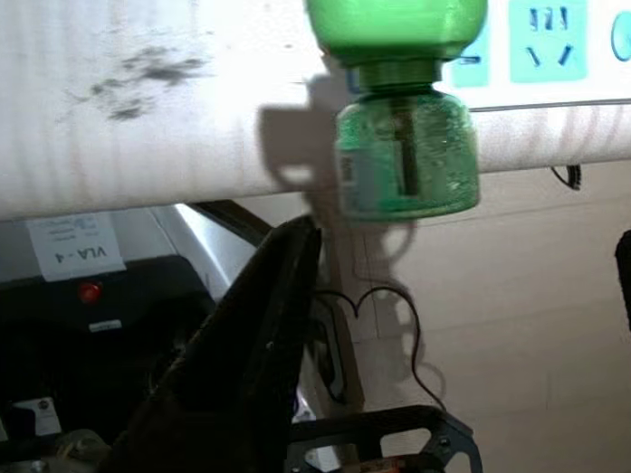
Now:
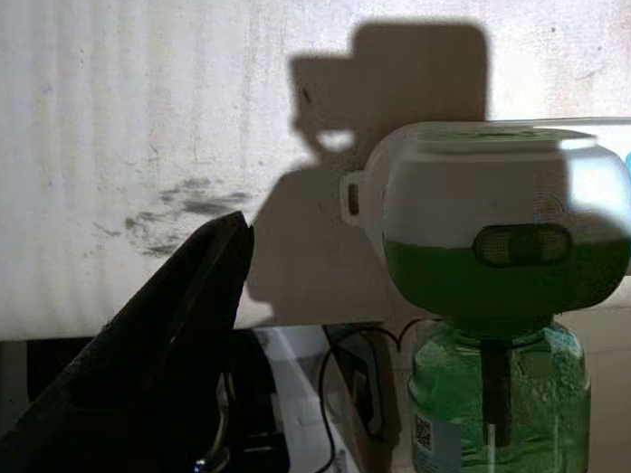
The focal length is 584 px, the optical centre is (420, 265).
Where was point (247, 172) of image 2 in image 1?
[198, 40]
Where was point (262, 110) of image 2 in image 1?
out of view
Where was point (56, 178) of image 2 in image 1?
[29, 50]
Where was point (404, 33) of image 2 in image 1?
out of view
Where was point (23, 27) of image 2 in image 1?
out of view
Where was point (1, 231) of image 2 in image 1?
out of view
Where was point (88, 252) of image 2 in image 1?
[60, 118]
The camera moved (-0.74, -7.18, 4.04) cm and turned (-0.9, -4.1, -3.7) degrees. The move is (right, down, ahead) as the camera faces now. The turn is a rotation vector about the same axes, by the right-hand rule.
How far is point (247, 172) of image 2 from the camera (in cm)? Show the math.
In image 1: (198, 40)
Lens distortion: small
With the camera's turn undone = (198, 40) rotated by (0.9, 4.1, 3.7) degrees = (258, 22)
Disparity in y = 22 - 172 = -150 px
Pixels from centre = 22 - 265 = -243 px
Depth = (focal length * move down - pixels from centre * move ahead) / disparity = (584 * (-7.18) - (-243) * 4.04) / (-150) = (-4193.12 - (-981.72)) / (-150) = -3211.4 / (-150) = 21.4 cm
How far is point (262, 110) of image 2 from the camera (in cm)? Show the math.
In image 1: out of view, so can't triangulate
Depth ~ 20.9 cm
